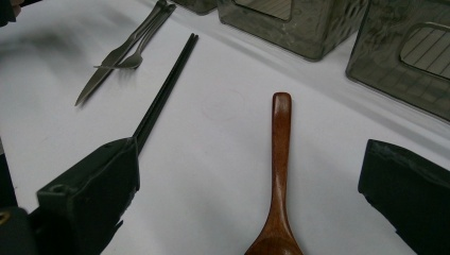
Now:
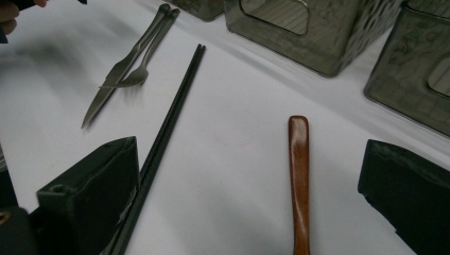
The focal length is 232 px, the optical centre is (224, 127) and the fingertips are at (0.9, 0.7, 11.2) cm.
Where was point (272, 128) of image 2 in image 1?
[257, 104]
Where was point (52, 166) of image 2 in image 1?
[45, 139]
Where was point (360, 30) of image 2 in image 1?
[340, 14]
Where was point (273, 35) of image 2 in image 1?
[262, 24]
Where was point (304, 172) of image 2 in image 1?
[284, 140]
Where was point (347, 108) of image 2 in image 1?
[330, 88]
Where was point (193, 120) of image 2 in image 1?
[182, 99]
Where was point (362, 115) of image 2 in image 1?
[344, 93]
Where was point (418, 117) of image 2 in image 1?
[396, 93]
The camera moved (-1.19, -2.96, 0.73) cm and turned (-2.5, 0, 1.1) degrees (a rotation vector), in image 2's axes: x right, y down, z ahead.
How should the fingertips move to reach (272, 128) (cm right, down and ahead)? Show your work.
Same point in image 1: (257, 104)
Lens distortion: small
Corrected for the turn = (257, 104) rotated by (2.5, 0, -1.1) degrees = (257, 93)
Disparity in y = 93 - 128 = -35 px
Pixels from centre = 93 - 127 = -34 px
Depth = (focal length * move down - pixels from centre * move ahead) / disparity = (232 * (-2.96) - (-34) * 0.73) / (-35) = (-686.72 - (-24.82)) / (-35) = -661.9 / (-35) = 18.9 cm
Right of the camera = (x - centre x) * depth / focal length = (272 - 224) * 18.9 / 232 = 3.9 cm
Down from the camera = (y - centre y) * depth / focal length = (128 - 127) * 18.9 / 232 = 0.1 cm
Offset = (right, down, depth) - fingertips = (3.9, 0.1, 18.9) - (0.9, 0.7, 11.2) = (3.0, -0.6, 7.7) cm
Between the fingers? no
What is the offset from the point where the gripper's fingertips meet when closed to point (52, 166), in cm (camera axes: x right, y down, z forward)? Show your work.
Same point in image 1: (45, 139)
Lens distortion: small
Corrected for the turn = (45, 139) rotated by (2.5, 0, -1.1) degrees = (45, 132)
Disparity in y = 132 - 166 = -34 px
Pixels from centre = 132 - 127 = 5 px
Depth = (focal length * move down - pixels from centre * move ahead) / disparity = (232 * (-2.96) - 5 * 0.73) / (-34) = (-686.72 - 3.65) / (-34) = -690.37 / (-34) = 20.3 cm
Right of the camera: about -15.3 cm
Down from the camera: about 3.4 cm
Offset = (right, down, depth) - fingertips = (-15.3, 3.4, 20.3) - (0.9, 0.7, 11.2) = (-16.2, 2.7, 9.1) cm
Between the fingers? no
